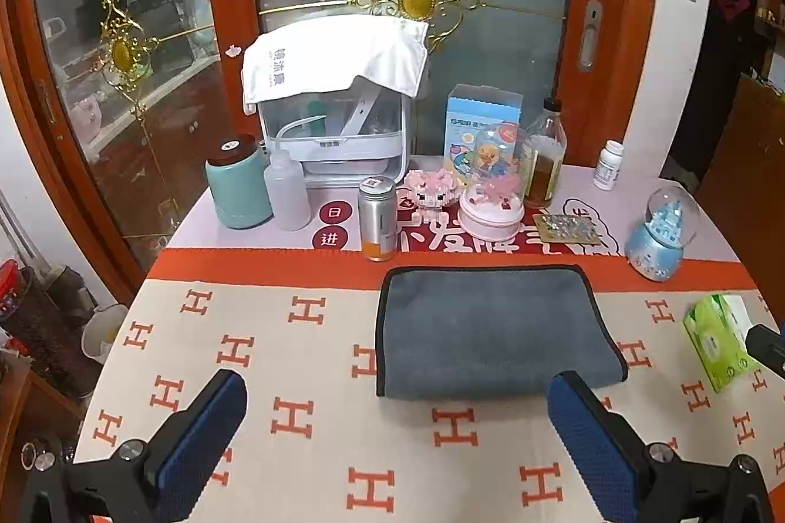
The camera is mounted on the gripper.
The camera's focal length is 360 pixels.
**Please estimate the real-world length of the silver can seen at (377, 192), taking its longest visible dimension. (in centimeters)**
12.0 cm.

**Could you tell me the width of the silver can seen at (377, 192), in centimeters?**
Somewhere near 4.9 cm.

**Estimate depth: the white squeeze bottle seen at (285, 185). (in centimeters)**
Approximately 51.5 cm.

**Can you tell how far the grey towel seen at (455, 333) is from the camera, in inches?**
Its depth is about 16.6 in.

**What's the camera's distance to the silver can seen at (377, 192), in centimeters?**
About 45.0 cm from the camera.

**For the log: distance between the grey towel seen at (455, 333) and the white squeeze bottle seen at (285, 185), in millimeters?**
Somewhere around 324 mm.

